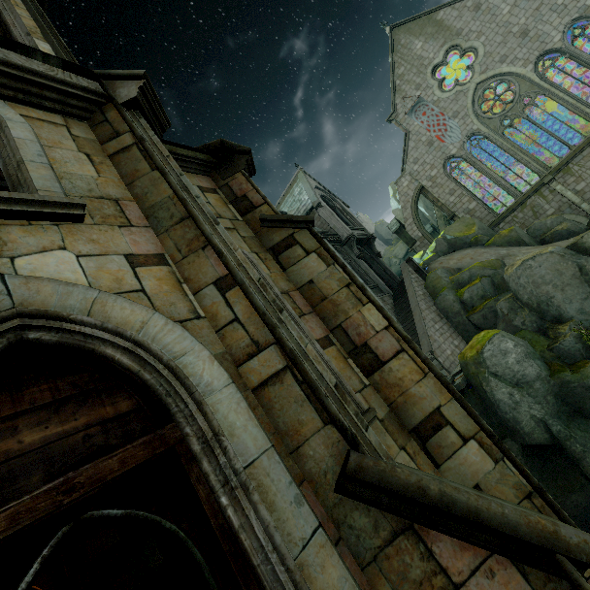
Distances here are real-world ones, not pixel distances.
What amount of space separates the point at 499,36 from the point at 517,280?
23.8m

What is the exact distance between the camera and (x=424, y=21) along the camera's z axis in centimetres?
2771

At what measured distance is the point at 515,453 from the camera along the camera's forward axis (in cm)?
1138

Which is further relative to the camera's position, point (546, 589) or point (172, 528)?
point (546, 589)

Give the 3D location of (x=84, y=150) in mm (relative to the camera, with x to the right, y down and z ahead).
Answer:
(-2675, -1835, 3887)

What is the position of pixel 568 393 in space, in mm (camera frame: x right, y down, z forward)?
(9720, 3499, 11233)

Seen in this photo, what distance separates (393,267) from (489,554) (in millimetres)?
53852

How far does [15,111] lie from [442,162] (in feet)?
103

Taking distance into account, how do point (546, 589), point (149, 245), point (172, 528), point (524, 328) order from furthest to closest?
1. point (524, 328)
2. point (149, 245)
3. point (546, 589)
4. point (172, 528)

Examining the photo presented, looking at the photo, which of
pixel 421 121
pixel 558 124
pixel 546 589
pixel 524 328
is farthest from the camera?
pixel 558 124

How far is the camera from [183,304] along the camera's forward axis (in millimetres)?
3114

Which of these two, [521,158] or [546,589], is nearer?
[546,589]

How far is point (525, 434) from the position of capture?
11.3 m

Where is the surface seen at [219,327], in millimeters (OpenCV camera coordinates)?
(-757, 324, 3114)

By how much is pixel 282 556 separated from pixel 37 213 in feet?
11.0

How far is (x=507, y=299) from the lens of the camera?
14893 millimetres

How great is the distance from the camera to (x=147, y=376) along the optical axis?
2.38 metres

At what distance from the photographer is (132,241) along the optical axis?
3300 mm

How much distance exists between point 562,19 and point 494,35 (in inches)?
167

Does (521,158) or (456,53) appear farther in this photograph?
(456,53)

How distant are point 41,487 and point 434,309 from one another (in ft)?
69.3

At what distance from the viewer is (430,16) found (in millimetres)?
27382

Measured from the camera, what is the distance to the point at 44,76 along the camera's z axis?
3909mm
